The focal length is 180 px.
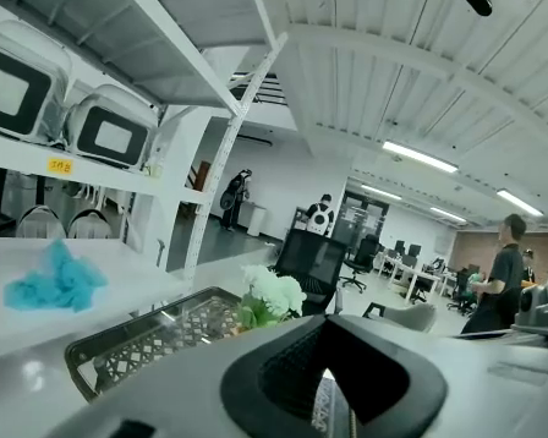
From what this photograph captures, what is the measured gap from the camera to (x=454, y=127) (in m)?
1.597

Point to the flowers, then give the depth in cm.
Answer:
(273, 293), 34.3 cm

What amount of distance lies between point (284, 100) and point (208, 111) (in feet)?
10.861

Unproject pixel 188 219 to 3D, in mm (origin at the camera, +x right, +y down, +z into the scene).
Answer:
(-1821, 3, 3965)

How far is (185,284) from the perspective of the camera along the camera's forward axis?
2.736 ft

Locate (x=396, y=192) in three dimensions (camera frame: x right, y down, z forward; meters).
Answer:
(3.106, -0.724, 4.024)

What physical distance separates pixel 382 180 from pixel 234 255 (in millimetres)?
3950

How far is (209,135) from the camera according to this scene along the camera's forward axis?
15.290 feet

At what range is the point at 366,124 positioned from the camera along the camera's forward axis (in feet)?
8.693

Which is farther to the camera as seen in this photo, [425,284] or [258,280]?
[425,284]

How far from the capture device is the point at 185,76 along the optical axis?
61.8 centimetres

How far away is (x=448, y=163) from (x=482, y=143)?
2.040 feet

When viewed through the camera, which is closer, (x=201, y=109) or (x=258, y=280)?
(x=258, y=280)

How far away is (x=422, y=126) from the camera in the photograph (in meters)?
1.967

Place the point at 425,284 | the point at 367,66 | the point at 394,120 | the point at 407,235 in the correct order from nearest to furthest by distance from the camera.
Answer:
1. the point at 367,66
2. the point at 394,120
3. the point at 425,284
4. the point at 407,235

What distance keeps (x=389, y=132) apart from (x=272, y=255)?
3100 mm

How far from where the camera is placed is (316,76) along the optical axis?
211.8 cm

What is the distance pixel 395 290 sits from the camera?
3.564m
